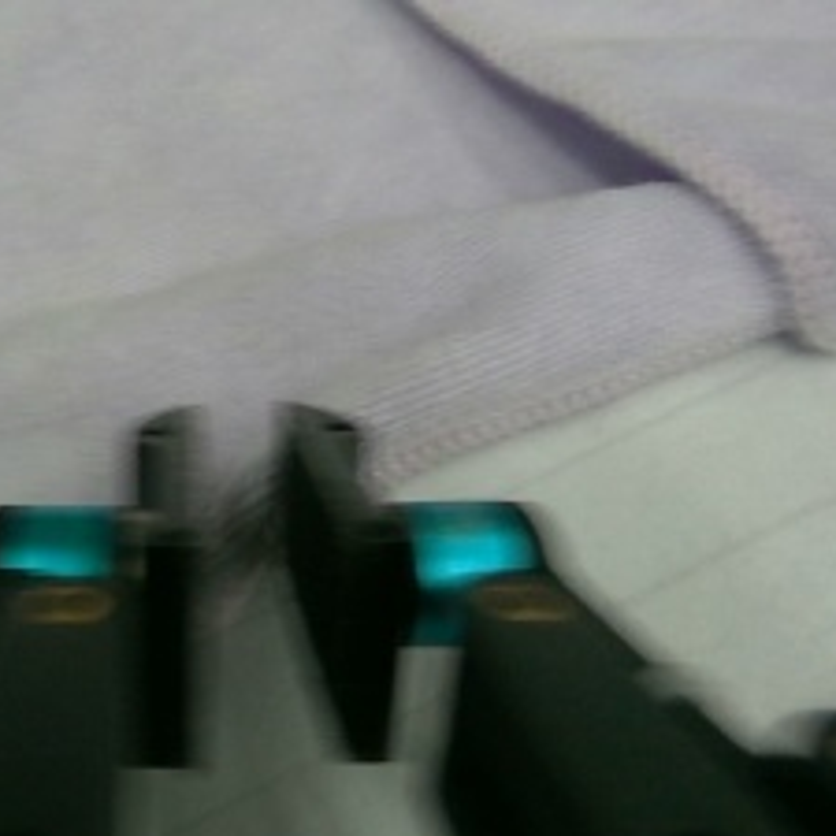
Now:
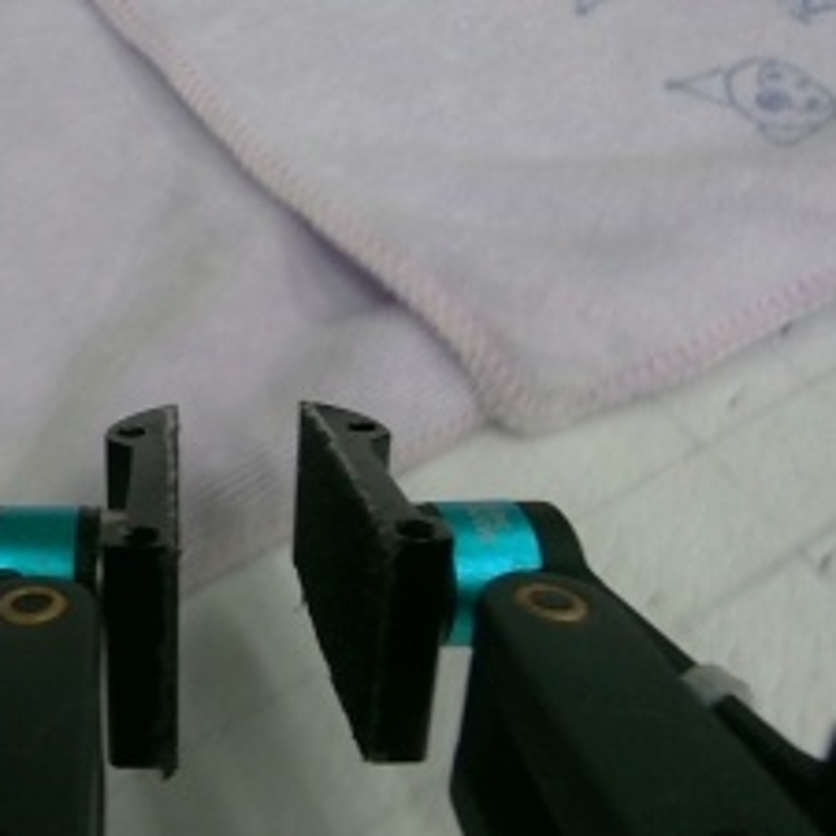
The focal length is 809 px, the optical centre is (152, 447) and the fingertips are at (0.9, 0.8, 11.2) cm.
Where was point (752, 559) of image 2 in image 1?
out of view
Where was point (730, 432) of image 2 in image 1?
out of view
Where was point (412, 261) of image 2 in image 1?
[723, 151]
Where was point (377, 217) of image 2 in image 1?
[669, 103]
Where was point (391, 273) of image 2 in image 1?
[697, 163]
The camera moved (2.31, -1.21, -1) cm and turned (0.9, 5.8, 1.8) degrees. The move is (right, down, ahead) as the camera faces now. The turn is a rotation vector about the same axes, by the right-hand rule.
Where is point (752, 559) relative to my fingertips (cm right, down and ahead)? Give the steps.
In image 1: out of view, so can't triangulate
Estimated depth ≈ 12.1 cm
Right of the camera = (x - centre x) * depth / focal length = (752 - 152) * 12.1 / 809 = 9.0 cm
Down from the camera = (y - centre y) * depth / focal length = (559 - 447) * 12.1 / 809 = 1.7 cm
From the fingertips = (right, down, depth) - fingertips = (9.0, 1.7, 12.1) - (0.9, 0.8, 11.2) = (8.1, 0.9, 0.9) cm
If I closed now, would that point be between the fingertips? no
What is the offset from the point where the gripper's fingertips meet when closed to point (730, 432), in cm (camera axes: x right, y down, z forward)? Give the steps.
In image 1: out of view, so can't triangulate
Estimated depth ≈ 13.1 cm
Right of the camera = (x - centre x) * depth / focal length = (730 - 152) * 13.1 / 809 = 9.4 cm
Down from the camera = (y - centre y) * depth / focal length = (432 - 447) * 13.1 / 809 = -0.2 cm
From the fingertips = (right, down, depth) - fingertips = (9.4, -0.2, 13.1) - (0.9, 0.8, 11.2) = (8.5, -1.0, 1.9) cm
If I closed now, would that point be between the fingertips? no
